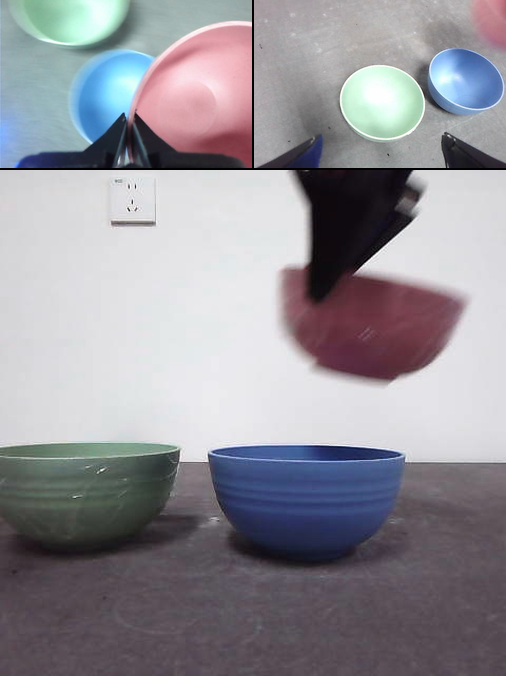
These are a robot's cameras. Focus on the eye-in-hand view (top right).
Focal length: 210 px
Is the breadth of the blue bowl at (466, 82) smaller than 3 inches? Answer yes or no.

no

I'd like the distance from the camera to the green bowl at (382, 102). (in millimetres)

about 433 millimetres

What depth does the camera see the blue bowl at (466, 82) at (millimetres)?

about 470 millimetres

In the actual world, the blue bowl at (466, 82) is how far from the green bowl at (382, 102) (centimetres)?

about 19.9 centimetres

